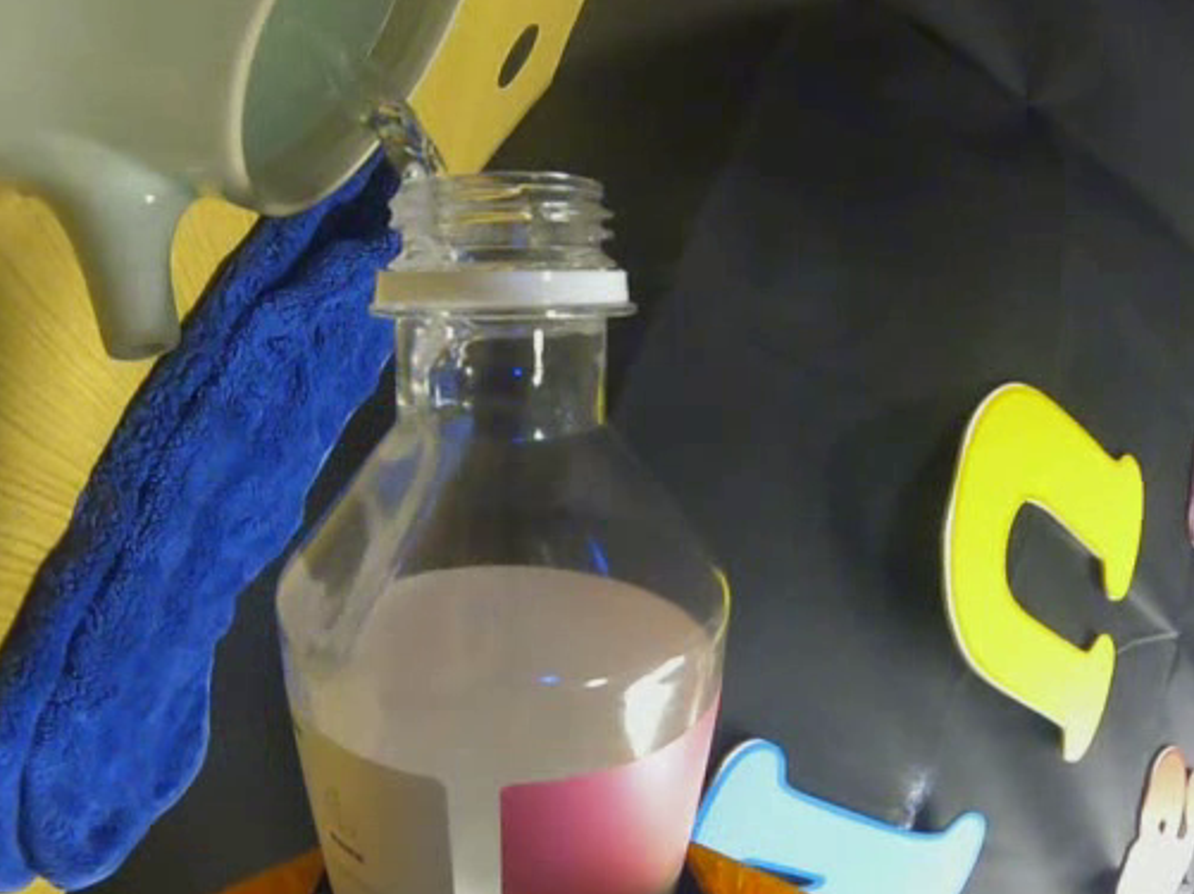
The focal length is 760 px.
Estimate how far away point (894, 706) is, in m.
0.454
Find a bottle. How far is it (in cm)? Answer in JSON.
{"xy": [499, 599], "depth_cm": 7.8}
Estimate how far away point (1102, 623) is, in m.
0.499
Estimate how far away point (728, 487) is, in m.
0.458
